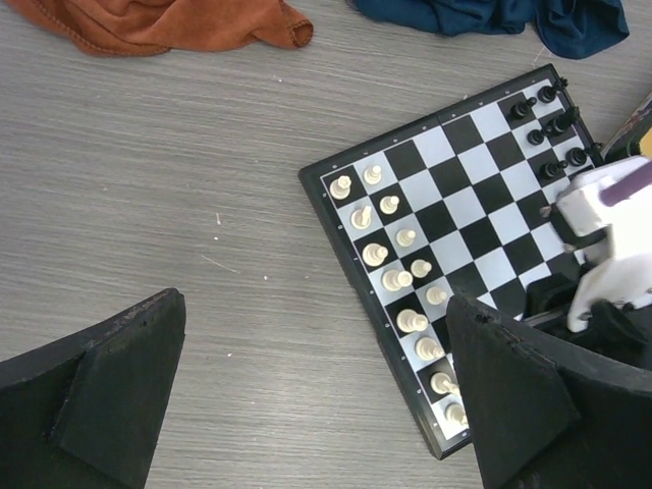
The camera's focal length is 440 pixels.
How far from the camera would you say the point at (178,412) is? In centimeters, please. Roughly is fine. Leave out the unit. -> 37
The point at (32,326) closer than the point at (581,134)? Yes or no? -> yes
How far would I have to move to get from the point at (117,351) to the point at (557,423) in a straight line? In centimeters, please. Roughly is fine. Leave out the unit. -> 9
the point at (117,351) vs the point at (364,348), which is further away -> point at (364,348)
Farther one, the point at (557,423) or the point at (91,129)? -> point at (91,129)
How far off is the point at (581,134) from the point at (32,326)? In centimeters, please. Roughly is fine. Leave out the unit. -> 53
